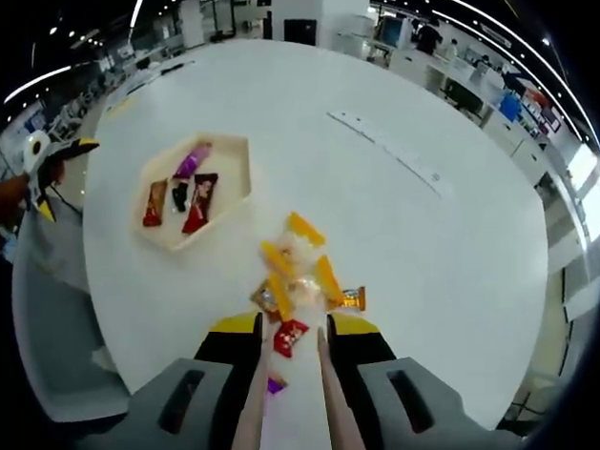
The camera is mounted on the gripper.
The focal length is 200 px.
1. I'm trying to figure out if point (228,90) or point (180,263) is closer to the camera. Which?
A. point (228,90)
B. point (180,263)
B
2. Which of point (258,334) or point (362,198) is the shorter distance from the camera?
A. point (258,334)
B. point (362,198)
A
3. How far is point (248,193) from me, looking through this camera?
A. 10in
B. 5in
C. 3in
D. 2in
A
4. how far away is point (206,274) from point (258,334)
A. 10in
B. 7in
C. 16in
B
